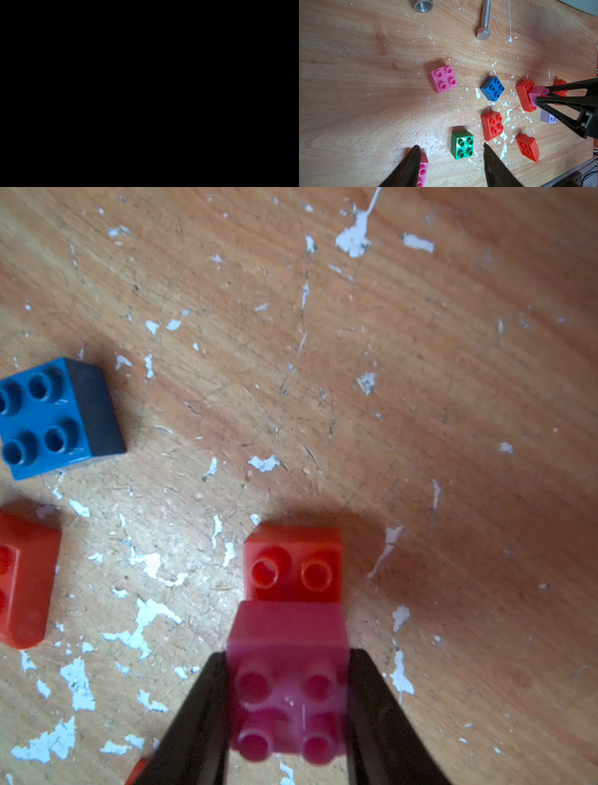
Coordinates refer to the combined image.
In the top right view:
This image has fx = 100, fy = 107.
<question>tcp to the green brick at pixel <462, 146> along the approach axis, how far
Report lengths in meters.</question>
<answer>0.044</answer>
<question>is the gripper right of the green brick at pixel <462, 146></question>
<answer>nope</answer>
